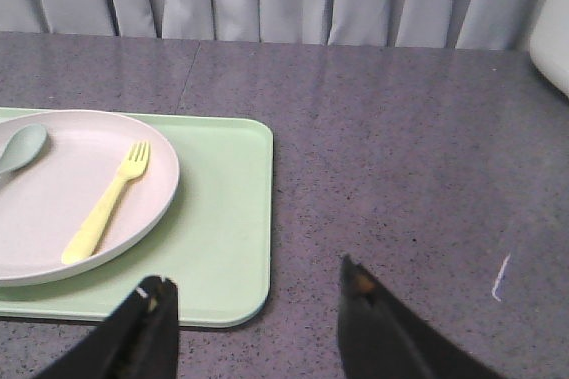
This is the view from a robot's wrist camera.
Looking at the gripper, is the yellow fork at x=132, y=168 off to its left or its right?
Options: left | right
left
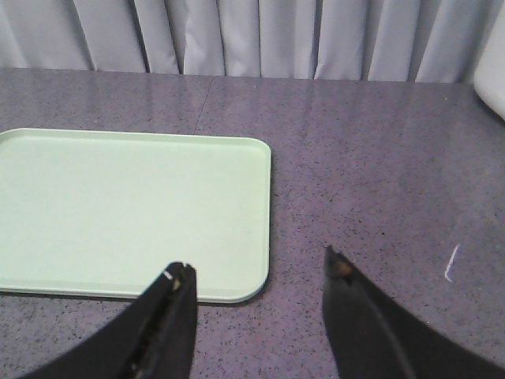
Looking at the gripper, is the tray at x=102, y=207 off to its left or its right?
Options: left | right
left
